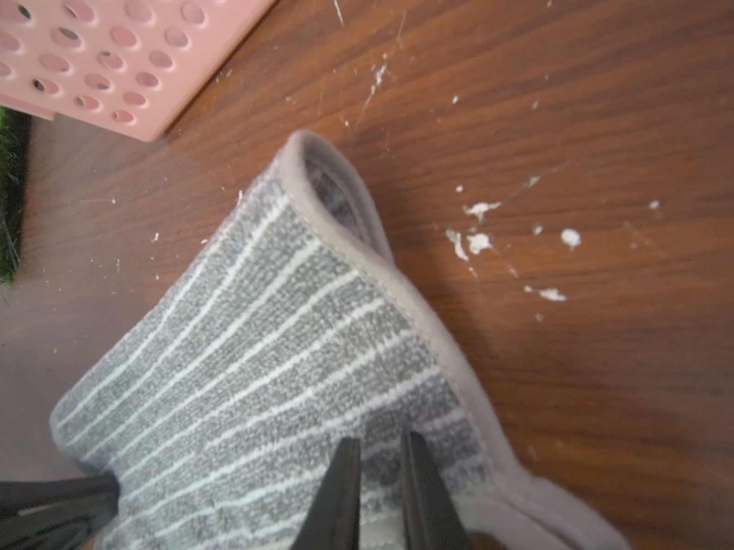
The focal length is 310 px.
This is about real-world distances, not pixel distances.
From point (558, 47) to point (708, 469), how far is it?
0.338 feet

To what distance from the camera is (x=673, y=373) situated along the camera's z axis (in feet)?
0.23

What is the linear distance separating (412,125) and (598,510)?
4.56 inches

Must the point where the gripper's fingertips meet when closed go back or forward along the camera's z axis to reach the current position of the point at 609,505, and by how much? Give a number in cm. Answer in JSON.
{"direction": "back", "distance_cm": 1.9}

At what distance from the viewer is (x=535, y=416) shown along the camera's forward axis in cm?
8.5

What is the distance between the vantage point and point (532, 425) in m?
0.09

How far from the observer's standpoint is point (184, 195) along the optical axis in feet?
0.60

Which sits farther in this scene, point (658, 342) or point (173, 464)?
point (173, 464)

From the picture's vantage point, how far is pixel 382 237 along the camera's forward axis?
104 millimetres

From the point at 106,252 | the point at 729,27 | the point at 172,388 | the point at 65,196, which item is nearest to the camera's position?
the point at 729,27

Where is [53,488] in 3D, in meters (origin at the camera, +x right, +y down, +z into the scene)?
(-0.177, 0.112, 0.172)

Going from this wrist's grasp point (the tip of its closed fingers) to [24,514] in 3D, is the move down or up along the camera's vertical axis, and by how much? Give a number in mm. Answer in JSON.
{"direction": "down", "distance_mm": 69}

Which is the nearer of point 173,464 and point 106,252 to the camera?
point 173,464

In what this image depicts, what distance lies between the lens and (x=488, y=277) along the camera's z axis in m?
0.09

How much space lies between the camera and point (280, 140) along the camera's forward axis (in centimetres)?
14.3

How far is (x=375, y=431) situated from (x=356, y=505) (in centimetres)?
2.7

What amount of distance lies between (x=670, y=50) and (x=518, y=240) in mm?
53

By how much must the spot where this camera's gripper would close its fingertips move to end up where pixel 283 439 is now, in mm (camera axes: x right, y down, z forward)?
(-32, 8, 23)

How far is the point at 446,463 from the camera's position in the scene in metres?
0.09

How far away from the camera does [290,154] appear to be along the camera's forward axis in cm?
8.8

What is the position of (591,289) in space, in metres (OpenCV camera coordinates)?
(0.058, 0.004, 0.080)

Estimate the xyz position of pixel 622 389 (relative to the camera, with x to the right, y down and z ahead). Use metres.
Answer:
(0.063, 0.026, 0.076)

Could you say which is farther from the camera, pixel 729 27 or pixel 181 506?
pixel 181 506

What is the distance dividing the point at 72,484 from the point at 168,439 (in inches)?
3.08

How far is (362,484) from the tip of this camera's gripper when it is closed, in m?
0.01

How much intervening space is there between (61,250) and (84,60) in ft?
0.79

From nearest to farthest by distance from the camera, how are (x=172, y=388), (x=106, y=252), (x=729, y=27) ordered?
(x=729, y=27) → (x=172, y=388) → (x=106, y=252)
